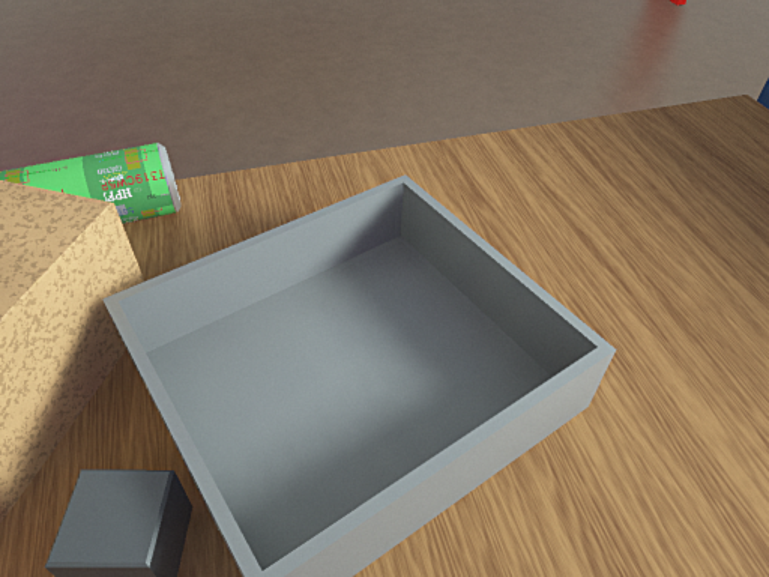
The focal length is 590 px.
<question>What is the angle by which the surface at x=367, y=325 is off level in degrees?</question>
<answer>0 degrees</answer>
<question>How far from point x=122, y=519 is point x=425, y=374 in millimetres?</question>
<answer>177 millimetres</answer>
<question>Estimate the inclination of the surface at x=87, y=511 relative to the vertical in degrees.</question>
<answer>90 degrees</answer>
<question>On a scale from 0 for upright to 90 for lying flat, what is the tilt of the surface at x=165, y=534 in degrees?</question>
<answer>1 degree</answer>
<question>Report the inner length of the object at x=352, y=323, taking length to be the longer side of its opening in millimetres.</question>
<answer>195 millimetres</answer>
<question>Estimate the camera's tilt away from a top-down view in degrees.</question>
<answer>44 degrees</answer>
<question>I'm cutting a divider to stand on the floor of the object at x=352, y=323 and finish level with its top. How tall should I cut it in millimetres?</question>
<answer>48 millimetres</answer>
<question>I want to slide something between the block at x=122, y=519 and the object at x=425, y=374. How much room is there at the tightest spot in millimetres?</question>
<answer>6 millimetres</answer>
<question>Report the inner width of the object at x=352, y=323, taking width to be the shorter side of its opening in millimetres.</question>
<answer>172 millimetres</answer>
